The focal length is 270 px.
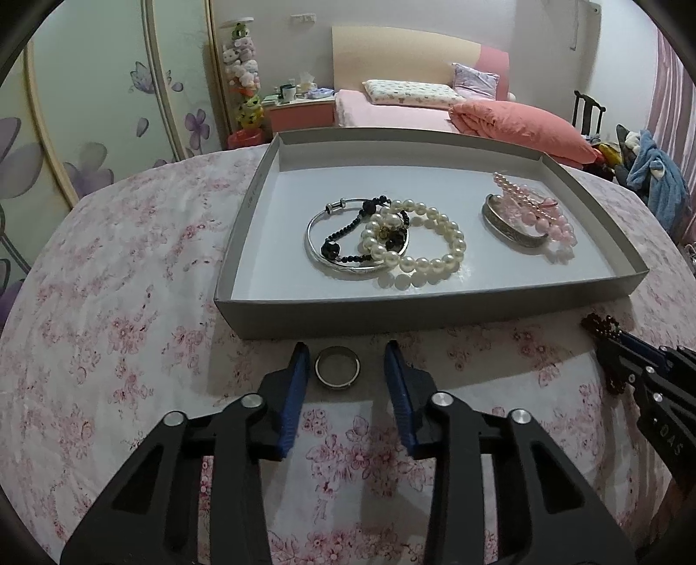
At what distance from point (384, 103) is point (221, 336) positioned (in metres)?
1.730

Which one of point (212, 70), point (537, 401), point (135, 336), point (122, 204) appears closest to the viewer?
point (537, 401)

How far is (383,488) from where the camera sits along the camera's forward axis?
0.088 metres

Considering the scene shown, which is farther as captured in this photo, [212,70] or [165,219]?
[212,70]

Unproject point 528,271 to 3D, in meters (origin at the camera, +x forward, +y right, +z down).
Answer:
(0.160, 0.130, -0.008)

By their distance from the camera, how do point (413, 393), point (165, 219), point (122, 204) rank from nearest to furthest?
point (413, 393) → point (165, 219) → point (122, 204)

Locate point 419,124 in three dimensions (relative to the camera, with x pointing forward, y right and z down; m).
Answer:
(1.174, 0.376, -0.811)

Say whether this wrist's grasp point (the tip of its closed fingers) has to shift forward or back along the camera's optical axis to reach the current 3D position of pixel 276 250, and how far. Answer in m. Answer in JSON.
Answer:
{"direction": "forward", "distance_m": 0.042}

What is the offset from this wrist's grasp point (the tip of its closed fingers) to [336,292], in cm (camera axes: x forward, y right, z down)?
(2.1, -0.5, -2.9)

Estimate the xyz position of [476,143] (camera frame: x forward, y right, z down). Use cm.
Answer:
(24.7, 14.6, -15.7)

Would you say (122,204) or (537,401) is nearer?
(537,401)

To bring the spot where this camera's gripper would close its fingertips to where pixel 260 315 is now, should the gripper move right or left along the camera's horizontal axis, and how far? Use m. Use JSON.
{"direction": "left", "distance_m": 0.038}

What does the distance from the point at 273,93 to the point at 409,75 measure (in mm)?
1053

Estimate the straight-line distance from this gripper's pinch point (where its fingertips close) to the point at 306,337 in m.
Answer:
0.021

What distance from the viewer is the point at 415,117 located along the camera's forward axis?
1.253 m

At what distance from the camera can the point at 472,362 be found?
4.84 inches

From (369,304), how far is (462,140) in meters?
0.246

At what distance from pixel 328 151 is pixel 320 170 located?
25mm

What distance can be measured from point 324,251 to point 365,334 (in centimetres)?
5.8

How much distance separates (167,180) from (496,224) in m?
0.361

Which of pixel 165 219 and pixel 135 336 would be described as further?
pixel 165 219

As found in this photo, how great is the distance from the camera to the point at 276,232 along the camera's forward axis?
0.607ft

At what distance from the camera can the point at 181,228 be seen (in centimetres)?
19.6

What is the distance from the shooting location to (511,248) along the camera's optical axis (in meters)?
0.174

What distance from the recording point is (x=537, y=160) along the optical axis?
25.2cm

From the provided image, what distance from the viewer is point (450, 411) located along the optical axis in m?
0.067

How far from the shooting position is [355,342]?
0.133 metres
